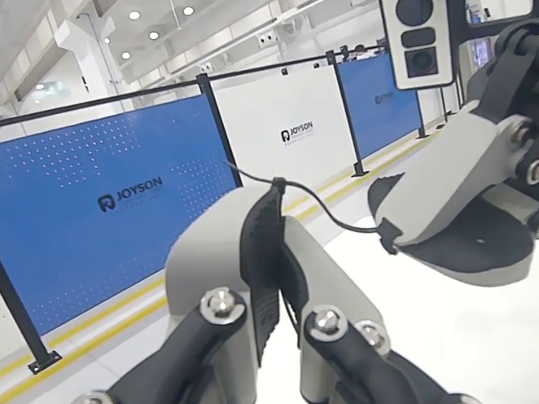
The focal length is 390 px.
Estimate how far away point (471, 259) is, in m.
0.120
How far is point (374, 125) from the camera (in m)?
3.780
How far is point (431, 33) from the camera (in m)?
0.194
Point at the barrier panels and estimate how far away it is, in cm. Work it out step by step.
Location: (91, 227)
Endpoints: (76, 124), (149, 275)
Span in pixels = √((149 - 76)² + (275 - 124)²) = 168 px
Physical span ≈ 93.9 cm
Depth = focal length · physical span / span in pixels = 390 · 93.9 / 168 = 218.0 cm
